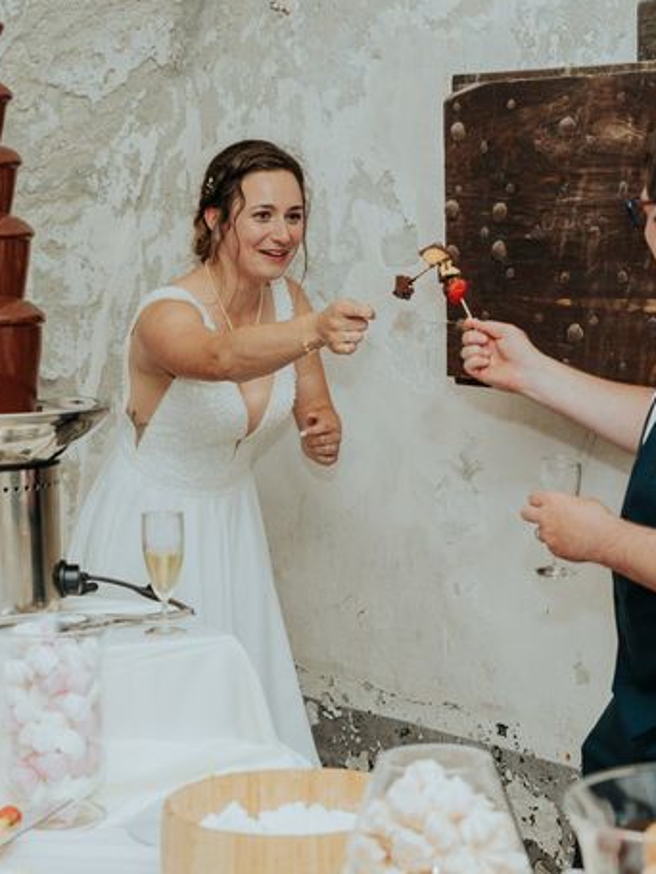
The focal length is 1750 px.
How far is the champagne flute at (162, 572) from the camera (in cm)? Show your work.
Edge pixels: (161, 510), (166, 633)
Physical size ~ 20.5 cm
Size in the image = sqrt((166 - 161)**2 + (633 - 510)**2) = 123 px
Depth = focal length * physical size / size in the image = 1750 * 20.5 / 123 = 291.7 cm
